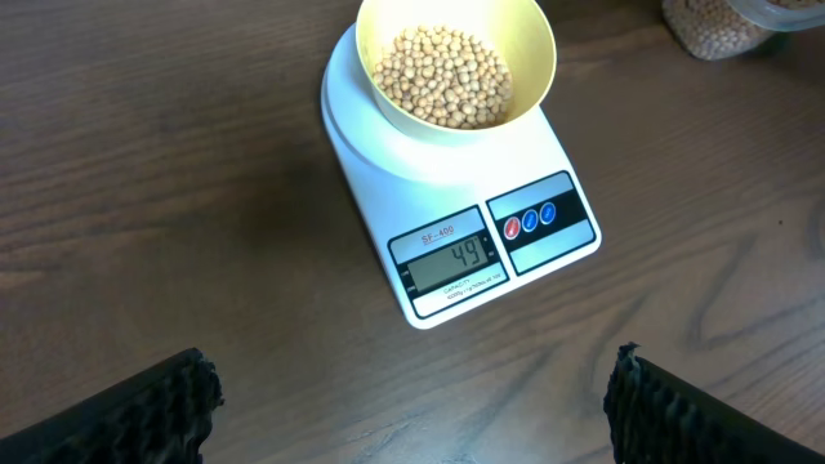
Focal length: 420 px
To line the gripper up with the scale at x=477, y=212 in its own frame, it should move 4.1 centimetres right and 3.9 centimetres down.
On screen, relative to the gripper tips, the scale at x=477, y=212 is higher.
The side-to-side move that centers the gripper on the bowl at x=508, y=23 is 6.1 centimetres right.
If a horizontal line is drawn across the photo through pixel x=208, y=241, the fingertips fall below it.
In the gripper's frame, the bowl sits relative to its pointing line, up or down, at 7.5 centimetres up.
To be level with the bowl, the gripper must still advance 23.5 centimetres.
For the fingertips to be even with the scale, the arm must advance 18.7 centimetres.
